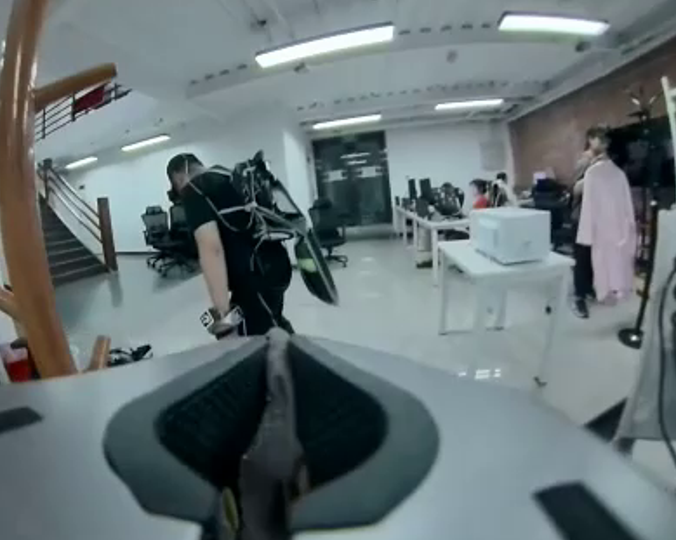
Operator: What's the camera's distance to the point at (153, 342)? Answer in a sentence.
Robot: The distance from the camera to the point at (153, 342) is 6.5 ft.
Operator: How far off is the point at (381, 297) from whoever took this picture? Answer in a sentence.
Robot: The photo places the point at (381, 297) at a depth of 10.0 ft.
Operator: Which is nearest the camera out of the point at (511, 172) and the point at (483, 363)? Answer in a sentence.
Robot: Looking at the point at (511, 172) and the point at (483, 363), the camera sits closer to the point at (483, 363).
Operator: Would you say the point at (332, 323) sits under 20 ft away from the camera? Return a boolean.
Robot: True
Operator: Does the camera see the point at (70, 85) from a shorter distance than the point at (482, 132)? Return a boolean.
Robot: True
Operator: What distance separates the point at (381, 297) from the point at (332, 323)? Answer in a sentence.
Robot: The segment joining the point at (381, 297) and the point at (332, 323) has a length of 2.5 ft.
